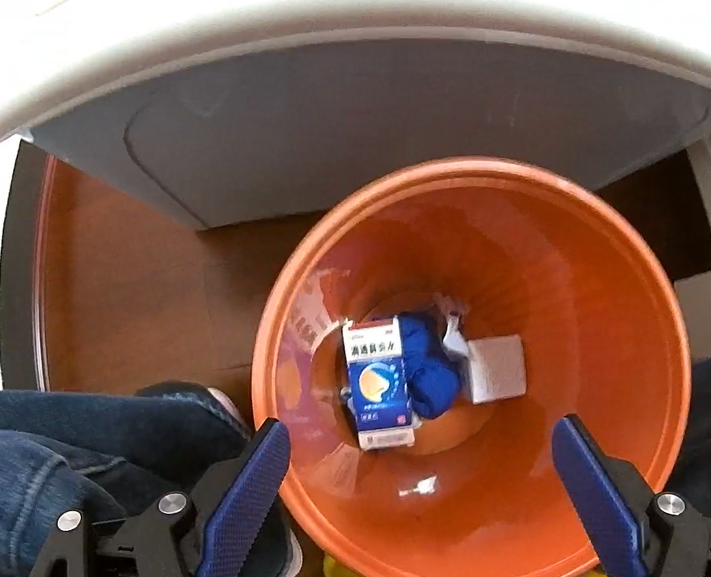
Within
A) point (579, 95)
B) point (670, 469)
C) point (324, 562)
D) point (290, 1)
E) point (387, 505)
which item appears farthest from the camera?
point (324, 562)

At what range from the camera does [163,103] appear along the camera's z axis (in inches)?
7.27

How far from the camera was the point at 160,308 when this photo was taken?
0.465 meters

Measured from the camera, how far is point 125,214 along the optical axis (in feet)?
1.584

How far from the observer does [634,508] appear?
0.186 feet

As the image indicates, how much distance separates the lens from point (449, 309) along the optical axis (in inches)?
15.54

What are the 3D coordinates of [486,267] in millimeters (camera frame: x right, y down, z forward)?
(112, -19, 333)

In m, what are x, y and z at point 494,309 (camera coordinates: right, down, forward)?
(0.139, 0.020, 0.384)

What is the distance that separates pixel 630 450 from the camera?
7.73 inches

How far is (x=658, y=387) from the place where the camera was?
18.7 cm

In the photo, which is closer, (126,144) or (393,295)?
(126,144)

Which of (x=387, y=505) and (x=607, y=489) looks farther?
(x=387, y=505)

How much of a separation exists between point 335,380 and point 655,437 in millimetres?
280

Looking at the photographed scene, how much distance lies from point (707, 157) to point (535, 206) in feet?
1.245

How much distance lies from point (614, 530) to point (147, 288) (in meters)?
0.524

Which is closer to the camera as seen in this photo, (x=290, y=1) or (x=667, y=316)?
(x=290, y=1)

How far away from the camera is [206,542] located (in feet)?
0.208

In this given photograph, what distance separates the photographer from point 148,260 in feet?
1.553

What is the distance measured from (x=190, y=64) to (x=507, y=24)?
0.123m

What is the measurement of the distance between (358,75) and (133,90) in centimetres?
11.8

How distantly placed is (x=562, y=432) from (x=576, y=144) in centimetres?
30.1

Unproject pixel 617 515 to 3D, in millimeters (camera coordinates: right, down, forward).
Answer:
(51, 46, 58)

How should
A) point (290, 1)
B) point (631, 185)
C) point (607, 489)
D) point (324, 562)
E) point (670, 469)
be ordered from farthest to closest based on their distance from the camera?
point (631, 185) → point (324, 562) → point (670, 469) → point (290, 1) → point (607, 489)
